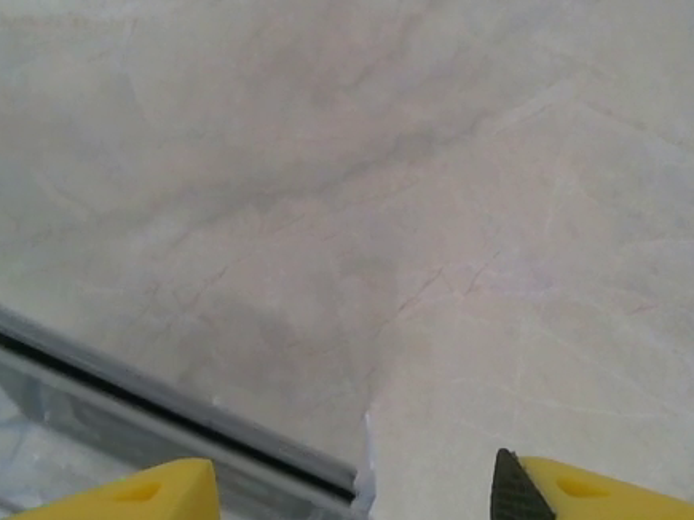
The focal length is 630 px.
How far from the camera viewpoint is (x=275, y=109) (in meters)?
0.24

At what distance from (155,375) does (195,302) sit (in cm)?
3.1

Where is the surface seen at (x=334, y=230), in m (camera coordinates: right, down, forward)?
(-0.005, -0.011, 0.242)

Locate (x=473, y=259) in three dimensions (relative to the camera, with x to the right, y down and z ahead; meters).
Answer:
(0.048, 0.000, 0.241)

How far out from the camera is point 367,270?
0.792 feet

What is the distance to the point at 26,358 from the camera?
0.418ft

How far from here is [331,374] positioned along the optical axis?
0.24m

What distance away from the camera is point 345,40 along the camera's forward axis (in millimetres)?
246

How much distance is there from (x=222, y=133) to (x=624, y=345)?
175 millimetres

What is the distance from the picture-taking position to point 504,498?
3.43 inches

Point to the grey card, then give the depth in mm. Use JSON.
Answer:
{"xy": [168, 412], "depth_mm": 131}

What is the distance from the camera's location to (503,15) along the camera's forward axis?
0.805ft

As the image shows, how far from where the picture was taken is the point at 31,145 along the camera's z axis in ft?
0.81

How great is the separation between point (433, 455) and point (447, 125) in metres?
0.13

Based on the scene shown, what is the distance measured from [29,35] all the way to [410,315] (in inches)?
7.37
